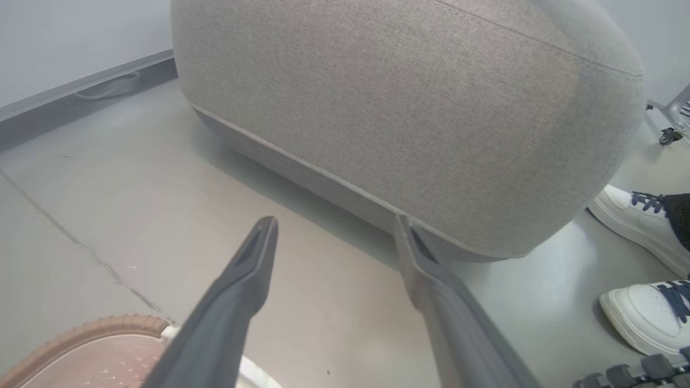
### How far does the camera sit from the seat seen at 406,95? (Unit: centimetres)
26.8 centimetres.

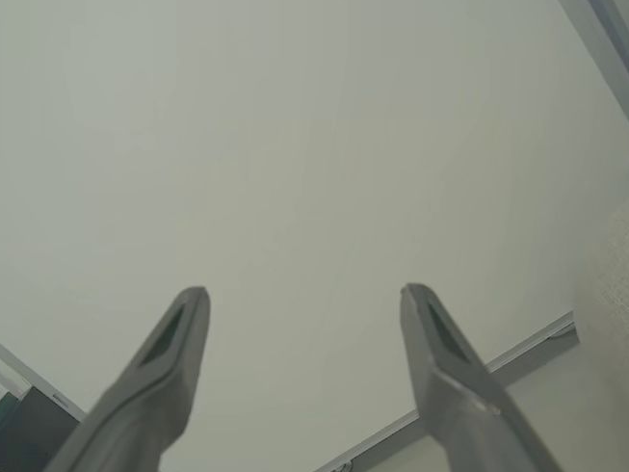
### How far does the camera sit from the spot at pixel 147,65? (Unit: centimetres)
60.6 centimetres.

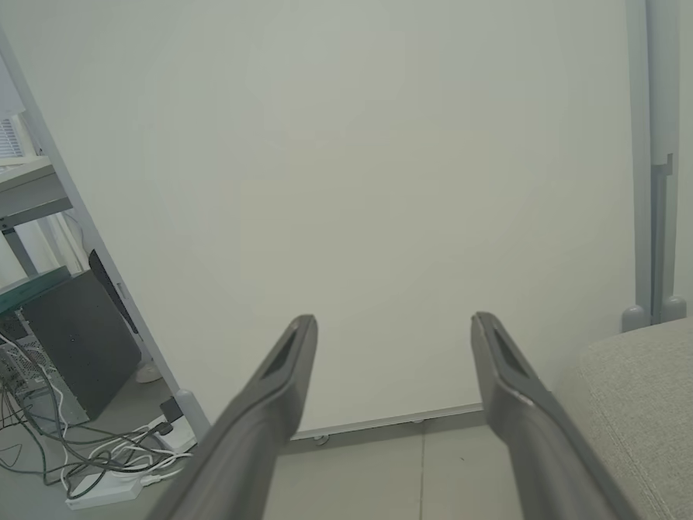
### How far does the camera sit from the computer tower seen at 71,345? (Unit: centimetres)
140.4 centimetres.

